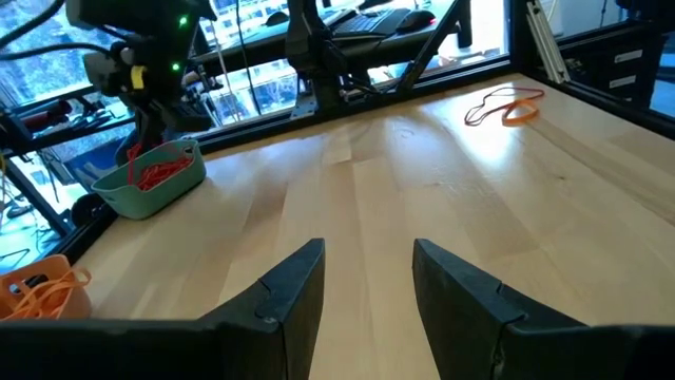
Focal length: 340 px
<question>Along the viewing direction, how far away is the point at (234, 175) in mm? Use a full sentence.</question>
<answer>As far as I can tell, the point at (234, 175) is 539 millimetres from the camera.</answer>
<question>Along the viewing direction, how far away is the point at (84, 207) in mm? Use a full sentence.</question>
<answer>As far as I can tell, the point at (84, 207) is 513 millimetres from the camera.</answer>
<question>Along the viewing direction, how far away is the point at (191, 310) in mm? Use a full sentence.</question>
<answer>As far as I can tell, the point at (191, 310) is 305 millimetres from the camera.</answer>
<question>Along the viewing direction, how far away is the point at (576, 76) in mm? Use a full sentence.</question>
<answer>As far as I can tell, the point at (576, 76) is 600 millimetres from the camera.</answer>
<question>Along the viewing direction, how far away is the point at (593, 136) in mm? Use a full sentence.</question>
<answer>As far as I can tell, the point at (593, 136) is 374 millimetres from the camera.</answer>
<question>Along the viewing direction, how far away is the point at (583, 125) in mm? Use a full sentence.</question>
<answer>As far as I can tell, the point at (583, 125) is 400 millimetres from the camera.</answer>
